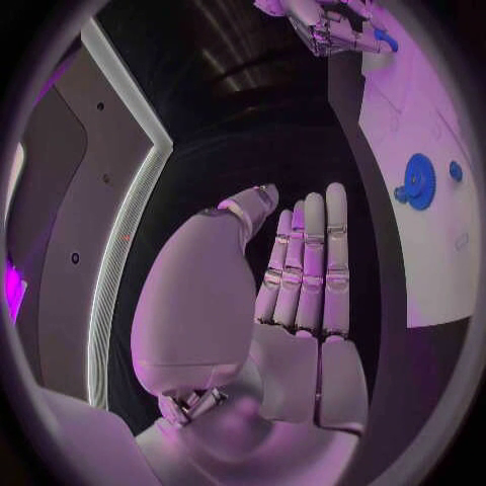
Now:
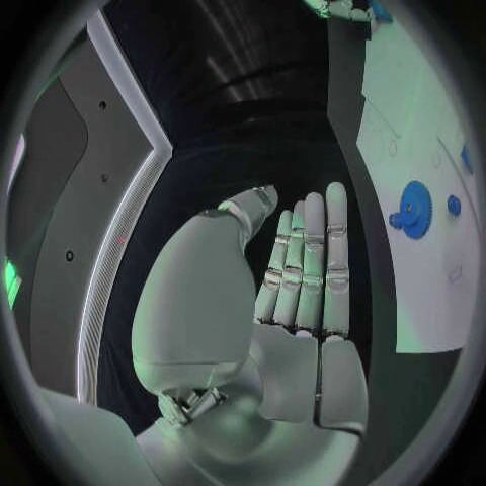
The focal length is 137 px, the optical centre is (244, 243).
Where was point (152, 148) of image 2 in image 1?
[152, 144]
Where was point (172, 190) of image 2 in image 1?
[174, 185]
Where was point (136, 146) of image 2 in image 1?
[136, 144]
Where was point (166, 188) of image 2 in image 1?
[168, 183]
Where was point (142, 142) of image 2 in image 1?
[142, 139]
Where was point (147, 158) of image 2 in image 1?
[148, 155]
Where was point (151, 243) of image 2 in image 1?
[155, 238]
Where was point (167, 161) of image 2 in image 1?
[168, 156]
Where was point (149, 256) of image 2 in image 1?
[154, 252]
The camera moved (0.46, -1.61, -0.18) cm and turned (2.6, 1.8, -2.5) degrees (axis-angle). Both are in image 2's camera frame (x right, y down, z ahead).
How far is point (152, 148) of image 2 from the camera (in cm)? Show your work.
Match in image 1: (152, 144)
Lens distortion: too large to triangulate
Depth ≈ 118.3 cm
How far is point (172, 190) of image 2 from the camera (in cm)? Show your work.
Match in image 1: (174, 185)
Lens distortion: too large to triangulate
Depth ≈ 102.9 cm
